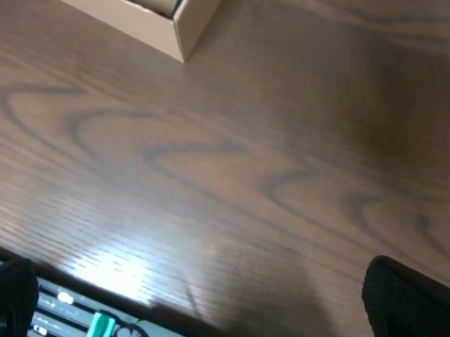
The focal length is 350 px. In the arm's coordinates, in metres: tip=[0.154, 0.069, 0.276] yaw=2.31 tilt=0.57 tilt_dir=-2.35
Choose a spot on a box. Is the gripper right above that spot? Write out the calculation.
Box: pixel (171, 35)
Where the gripper would land: (207, 227)
Gap right in the image ≈ -0.036 m
Gap up in the image ≈ 0.189 m
Image right, in the arm's axes = (cos(yaw), sin(yaw)) = (cos(2.31), sin(2.31)) = (-0.674, 0.739)
Image up, in the arm's axes = (-sin(yaw), cos(yaw)) = (-0.739, -0.674)
Move = gap right × image right + gap up × image up = -0.036 × (-0.674, 0.739) + 0.189 × (-0.739, -0.674) = (-0.115, -0.154) m
Target = tip + move = (0.154, 0.069) + (-0.115, -0.154) = (0.039, -0.085) m
Length of the move = √((-0.115)² + (-0.154)²) = 0.192 m
Lined up (within 0.02 m)? 0.192 ≥ 0.02, so no
